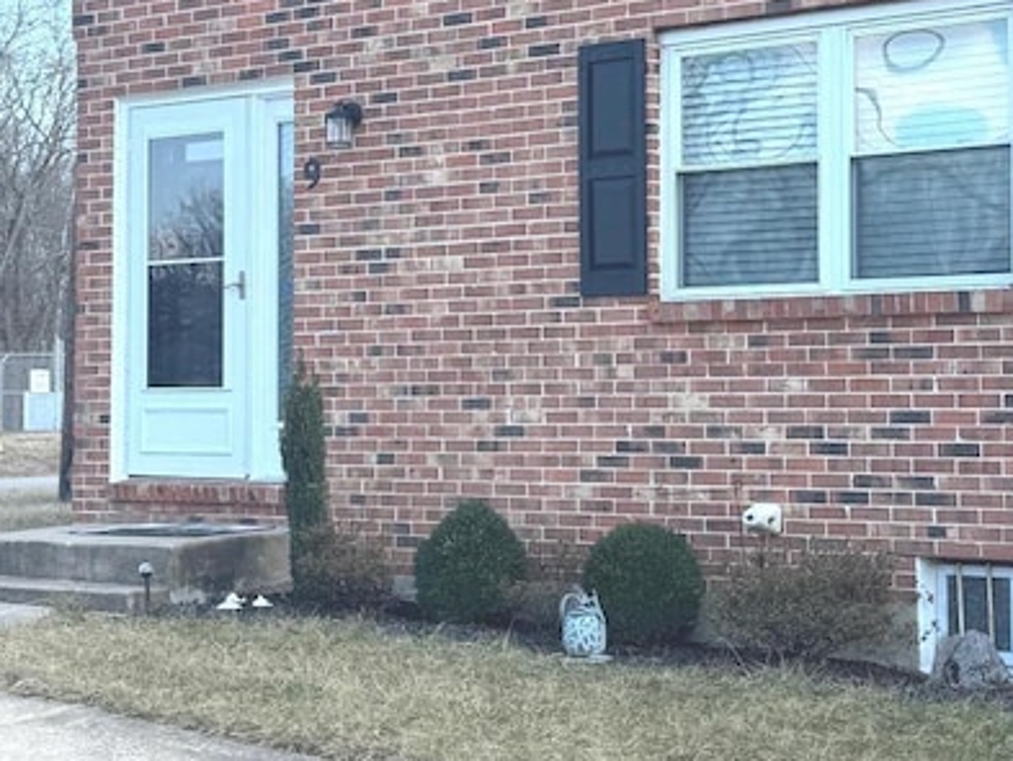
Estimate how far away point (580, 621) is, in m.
8.750
